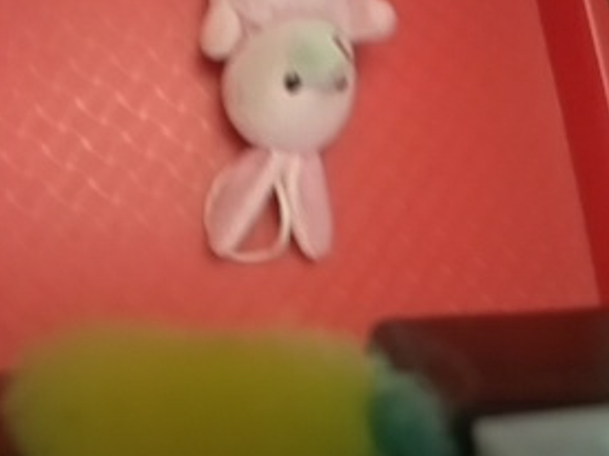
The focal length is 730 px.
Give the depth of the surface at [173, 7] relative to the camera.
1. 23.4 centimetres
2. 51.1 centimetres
1.
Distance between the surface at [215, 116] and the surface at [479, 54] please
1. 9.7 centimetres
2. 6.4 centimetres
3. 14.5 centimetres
1.
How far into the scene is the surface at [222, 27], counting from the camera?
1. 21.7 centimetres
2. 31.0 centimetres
1.
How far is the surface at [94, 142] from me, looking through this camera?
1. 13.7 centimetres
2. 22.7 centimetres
2.
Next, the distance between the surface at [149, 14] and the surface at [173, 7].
0.8 centimetres
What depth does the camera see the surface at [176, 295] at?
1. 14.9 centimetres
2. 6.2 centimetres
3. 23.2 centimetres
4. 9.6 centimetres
3.
